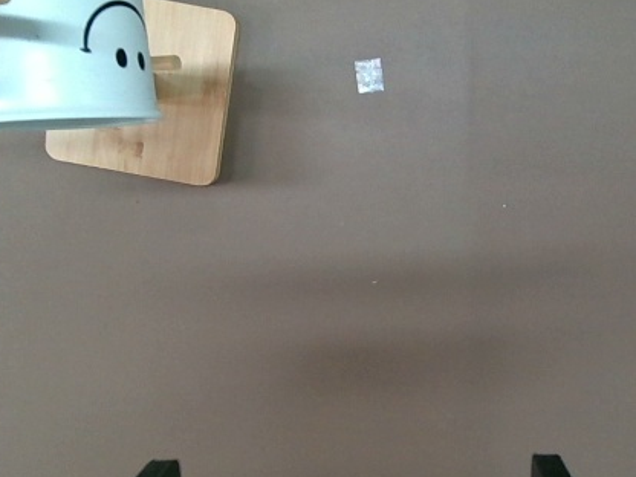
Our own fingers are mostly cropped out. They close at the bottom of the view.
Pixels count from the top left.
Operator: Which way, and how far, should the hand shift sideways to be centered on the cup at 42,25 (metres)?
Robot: Left: 0.152 m
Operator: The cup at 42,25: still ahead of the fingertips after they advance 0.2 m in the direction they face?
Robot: Nope
